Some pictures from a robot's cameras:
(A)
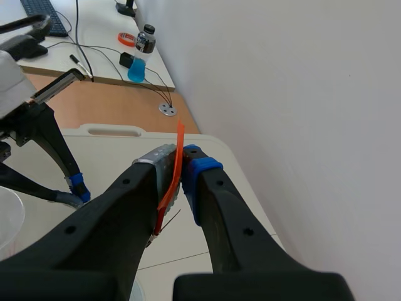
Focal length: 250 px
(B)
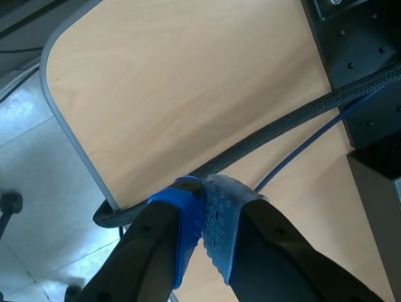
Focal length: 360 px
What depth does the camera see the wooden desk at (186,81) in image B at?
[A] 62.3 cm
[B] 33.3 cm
B

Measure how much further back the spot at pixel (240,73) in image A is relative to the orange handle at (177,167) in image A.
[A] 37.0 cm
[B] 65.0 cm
B

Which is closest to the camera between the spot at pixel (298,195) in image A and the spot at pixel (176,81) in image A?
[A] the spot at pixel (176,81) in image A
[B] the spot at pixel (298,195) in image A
B

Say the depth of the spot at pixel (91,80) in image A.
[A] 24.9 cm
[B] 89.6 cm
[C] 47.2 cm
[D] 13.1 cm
B

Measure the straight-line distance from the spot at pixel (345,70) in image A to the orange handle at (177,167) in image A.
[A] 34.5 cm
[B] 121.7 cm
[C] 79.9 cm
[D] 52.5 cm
D

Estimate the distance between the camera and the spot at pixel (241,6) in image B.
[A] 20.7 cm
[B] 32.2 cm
B

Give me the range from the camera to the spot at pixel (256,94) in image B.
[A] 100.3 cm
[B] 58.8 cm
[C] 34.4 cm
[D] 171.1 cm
C

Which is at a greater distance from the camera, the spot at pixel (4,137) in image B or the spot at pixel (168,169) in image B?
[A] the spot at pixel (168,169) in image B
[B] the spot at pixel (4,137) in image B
B

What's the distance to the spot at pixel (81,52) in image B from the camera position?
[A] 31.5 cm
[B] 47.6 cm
A

